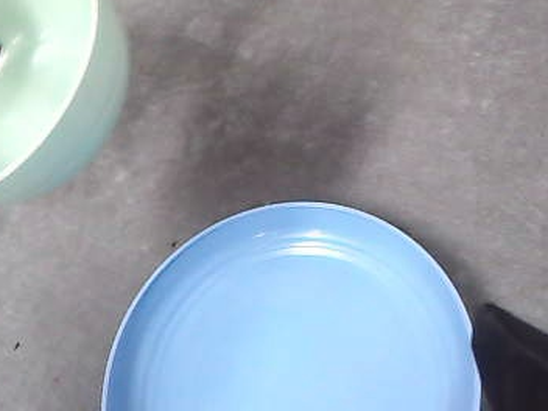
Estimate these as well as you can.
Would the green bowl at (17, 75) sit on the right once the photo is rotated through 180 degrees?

yes

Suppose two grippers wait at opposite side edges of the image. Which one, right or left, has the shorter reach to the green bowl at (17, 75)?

left

